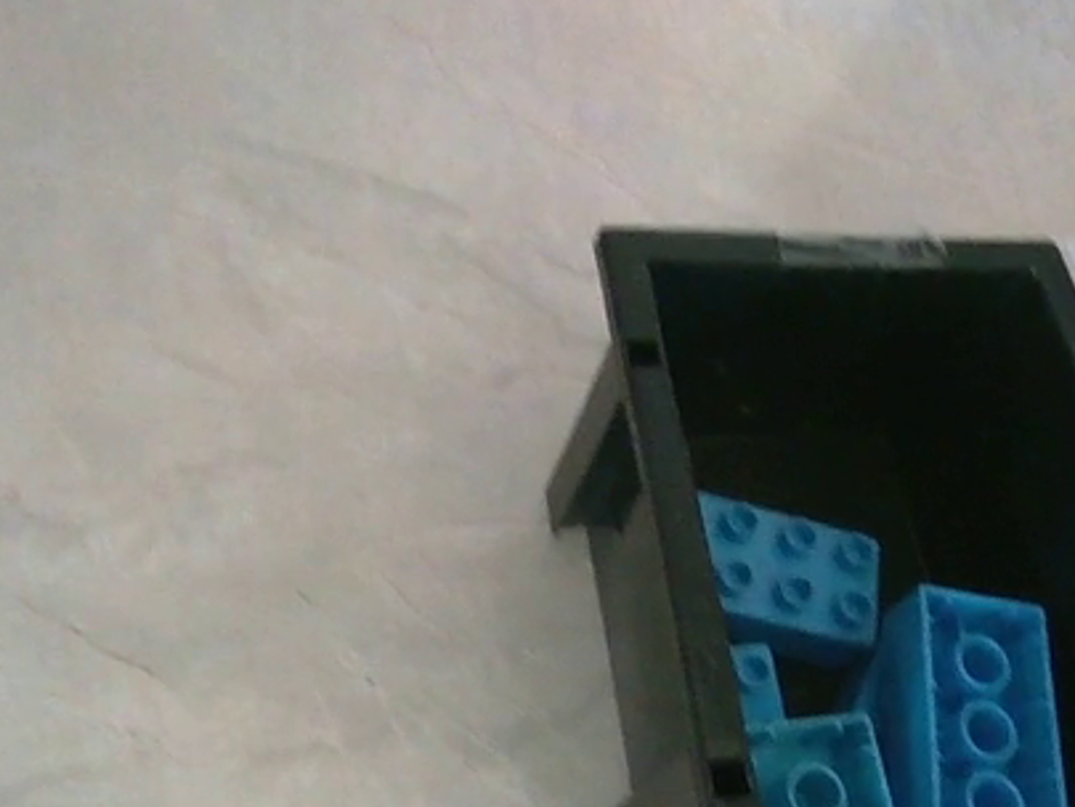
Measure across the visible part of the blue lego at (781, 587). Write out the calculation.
Physical span ≈ 3.5 cm
Edges: (767, 641), (800, 518)
Span in pixels = √((800 − 767)² + (641 − 518)²) = 127 px
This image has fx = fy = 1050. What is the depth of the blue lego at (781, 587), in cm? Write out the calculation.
Distance from the camera = focal length × physical span / span in pixels = 1050 × 3.5 / 127 = 28.9 cm
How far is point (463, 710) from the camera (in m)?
0.259
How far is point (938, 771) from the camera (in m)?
0.229
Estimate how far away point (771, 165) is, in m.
0.366
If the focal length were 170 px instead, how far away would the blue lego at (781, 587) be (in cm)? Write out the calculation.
Distance from the camera = focal length × physical span / span in pixels = 170 × 3.5 / 127 = 4.7 cm
